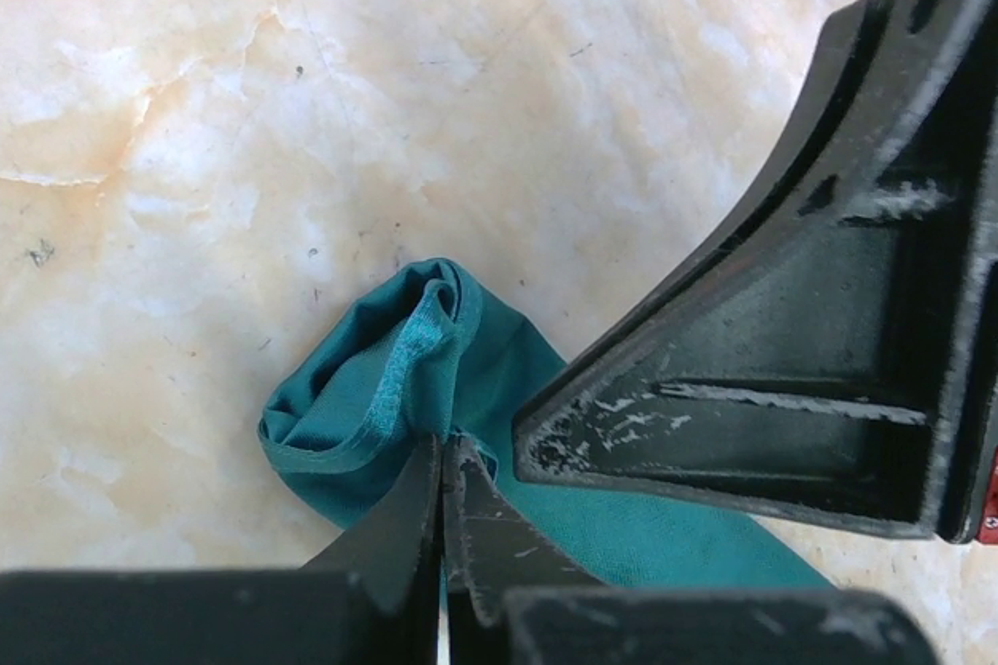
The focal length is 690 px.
For the fingertips to be even with the teal napkin near [397, 381], the arm must advance 8 mm.
The left-right offset of the teal napkin near [397, 381] with respect to the end effector is 10 mm left.
